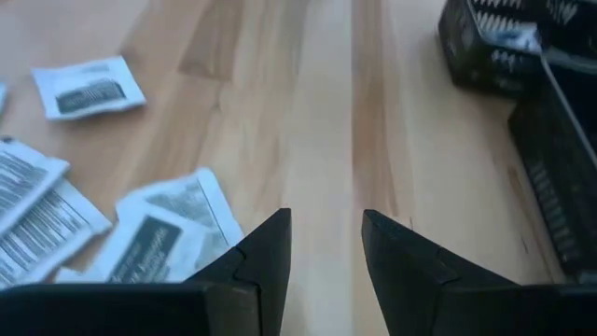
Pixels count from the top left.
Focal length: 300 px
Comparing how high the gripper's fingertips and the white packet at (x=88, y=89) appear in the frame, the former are lower.
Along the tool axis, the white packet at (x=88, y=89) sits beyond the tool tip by 10.0 centimeters.
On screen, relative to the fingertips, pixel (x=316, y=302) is lower.
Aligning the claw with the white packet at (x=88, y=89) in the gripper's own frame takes 14.5 centimeters to the left and 3.6 centimeters up.
